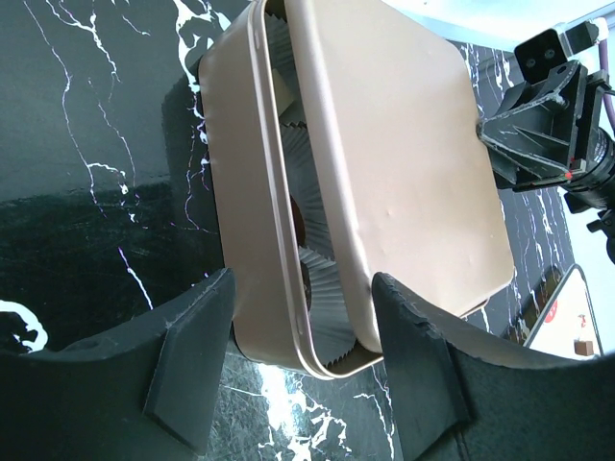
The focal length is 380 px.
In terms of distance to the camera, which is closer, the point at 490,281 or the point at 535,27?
the point at 490,281

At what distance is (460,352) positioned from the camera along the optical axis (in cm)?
7.0

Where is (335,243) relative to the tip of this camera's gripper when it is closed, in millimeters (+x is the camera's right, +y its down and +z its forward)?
(13, -15, 11)

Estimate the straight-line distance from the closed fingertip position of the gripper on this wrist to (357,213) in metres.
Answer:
0.04

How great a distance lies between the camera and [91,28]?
0.17 meters

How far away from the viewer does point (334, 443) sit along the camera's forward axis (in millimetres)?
238

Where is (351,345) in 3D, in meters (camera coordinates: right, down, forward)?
(0.021, 0.056, 0.189)

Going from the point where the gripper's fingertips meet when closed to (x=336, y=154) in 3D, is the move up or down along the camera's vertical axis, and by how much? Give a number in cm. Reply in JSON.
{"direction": "up", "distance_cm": 5.3}

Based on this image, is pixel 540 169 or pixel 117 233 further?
pixel 540 169

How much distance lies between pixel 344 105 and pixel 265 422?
0.563 ft

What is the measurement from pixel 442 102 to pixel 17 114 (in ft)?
0.75

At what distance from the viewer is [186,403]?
9.4cm

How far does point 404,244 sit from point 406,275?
0.049 ft

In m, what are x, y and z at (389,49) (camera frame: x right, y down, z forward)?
(0.044, -0.102, 0.205)

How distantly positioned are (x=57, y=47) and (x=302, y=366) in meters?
0.17

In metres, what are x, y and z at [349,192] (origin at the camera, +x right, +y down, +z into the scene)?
(0.017, -0.017, 0.158)

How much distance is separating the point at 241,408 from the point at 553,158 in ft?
0.97

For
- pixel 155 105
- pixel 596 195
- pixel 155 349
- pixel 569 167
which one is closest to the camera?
pixel 155 349

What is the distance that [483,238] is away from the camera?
254 mm

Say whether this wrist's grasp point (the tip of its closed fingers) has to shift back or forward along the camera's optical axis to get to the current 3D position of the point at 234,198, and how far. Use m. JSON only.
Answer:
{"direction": "forward", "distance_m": 0.035}

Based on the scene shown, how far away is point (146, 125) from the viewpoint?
0.18 meters

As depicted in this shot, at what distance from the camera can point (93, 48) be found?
0.17m

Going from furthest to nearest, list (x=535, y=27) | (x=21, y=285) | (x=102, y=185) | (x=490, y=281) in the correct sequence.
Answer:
1. (x=535, y=27)
2. (x=490, y=281)
3. (x=102, y=185)
4. (x=21, y=285)

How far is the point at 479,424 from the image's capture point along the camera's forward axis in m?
0.06

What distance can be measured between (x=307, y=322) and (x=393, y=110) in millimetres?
118

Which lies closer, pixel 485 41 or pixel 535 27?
pixel 485 41

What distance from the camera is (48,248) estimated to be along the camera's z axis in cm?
15.1
